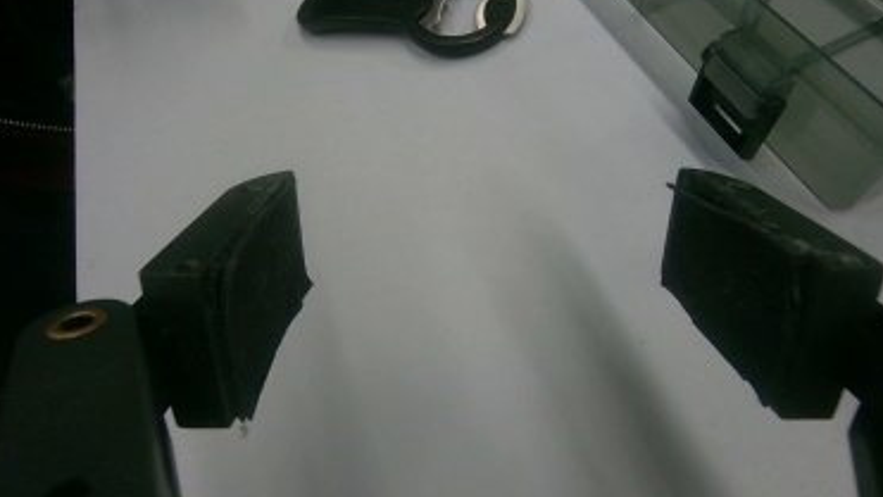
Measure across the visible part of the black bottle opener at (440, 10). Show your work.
True size ≈ 9.8 cm
Endpoints: (298, 10), (524, 10)
Apparent size = 524 − 298 = 226 px
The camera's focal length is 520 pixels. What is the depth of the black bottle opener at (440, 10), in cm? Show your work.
Depth = focal length × true size ÷ apparent size = 520 × 9.8 ÷ 226 = 22.5 cm
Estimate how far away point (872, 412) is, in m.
0.07
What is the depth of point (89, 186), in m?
0.22
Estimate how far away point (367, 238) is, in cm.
17.2
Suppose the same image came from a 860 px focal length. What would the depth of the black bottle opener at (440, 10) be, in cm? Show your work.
Depth = focal length × true size ÷ apparent size = 860 × 9.8 ÷ 226 = 37.3 cm
